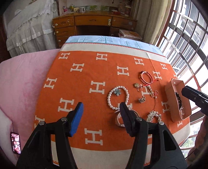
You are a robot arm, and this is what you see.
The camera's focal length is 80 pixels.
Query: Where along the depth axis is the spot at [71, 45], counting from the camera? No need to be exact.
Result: 0.38 m
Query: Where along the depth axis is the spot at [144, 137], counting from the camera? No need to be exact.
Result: 0.05 m
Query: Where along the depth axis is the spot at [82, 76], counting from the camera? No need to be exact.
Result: 0.27 m
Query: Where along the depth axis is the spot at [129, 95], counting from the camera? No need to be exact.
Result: 0.24 m
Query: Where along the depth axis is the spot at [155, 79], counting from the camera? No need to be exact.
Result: 0.29 m
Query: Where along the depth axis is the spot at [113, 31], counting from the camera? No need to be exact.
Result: 0.94 m
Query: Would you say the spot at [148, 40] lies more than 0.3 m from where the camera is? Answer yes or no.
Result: yes
